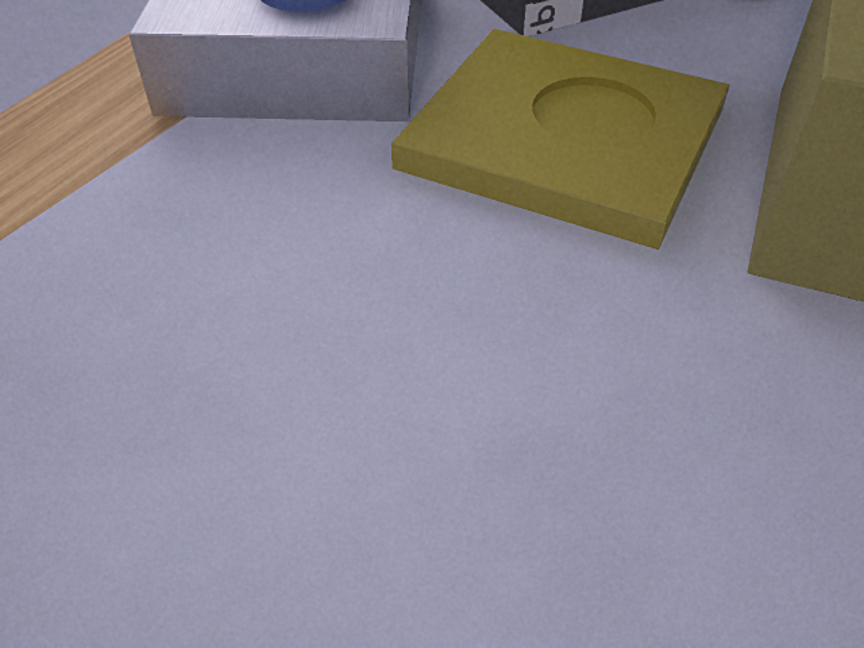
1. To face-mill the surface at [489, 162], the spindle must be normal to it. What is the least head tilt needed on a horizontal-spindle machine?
89°
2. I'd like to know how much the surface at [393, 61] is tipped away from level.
90°
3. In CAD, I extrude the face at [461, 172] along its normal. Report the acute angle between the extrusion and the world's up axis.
89°
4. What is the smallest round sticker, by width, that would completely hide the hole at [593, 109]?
1.6 inches
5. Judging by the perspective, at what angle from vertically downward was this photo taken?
42°
